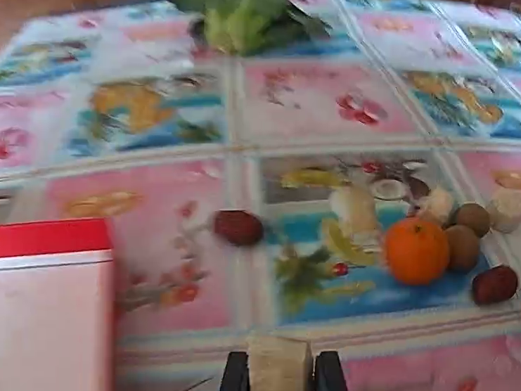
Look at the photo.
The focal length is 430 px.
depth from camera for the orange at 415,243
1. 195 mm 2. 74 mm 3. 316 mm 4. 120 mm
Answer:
1. 195 mm
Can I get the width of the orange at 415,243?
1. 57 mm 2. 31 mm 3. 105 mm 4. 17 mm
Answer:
2. 31 mm
